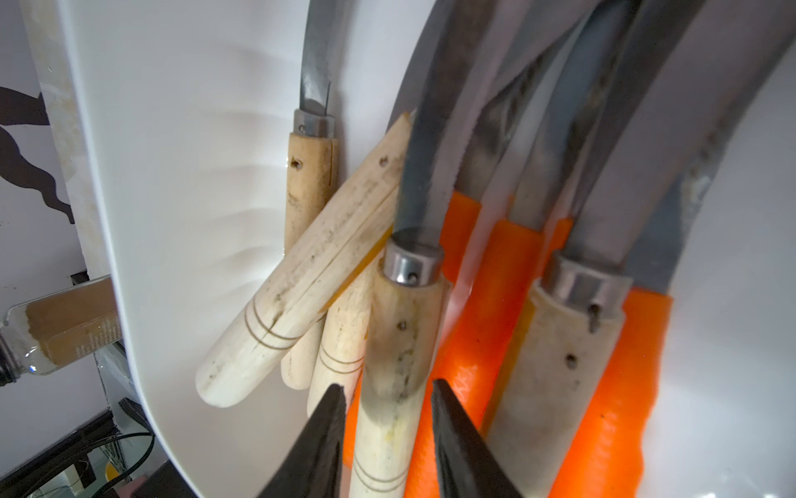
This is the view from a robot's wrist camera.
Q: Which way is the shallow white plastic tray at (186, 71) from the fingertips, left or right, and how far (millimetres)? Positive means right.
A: -70
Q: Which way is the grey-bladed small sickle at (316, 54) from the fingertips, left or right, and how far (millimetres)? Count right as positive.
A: -29
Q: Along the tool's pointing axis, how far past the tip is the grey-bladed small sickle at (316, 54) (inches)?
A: 2.5
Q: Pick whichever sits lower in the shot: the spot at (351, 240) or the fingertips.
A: the fingertips
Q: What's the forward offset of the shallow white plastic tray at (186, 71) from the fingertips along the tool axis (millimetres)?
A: 46
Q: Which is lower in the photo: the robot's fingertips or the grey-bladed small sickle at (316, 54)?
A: the robot's fingertips
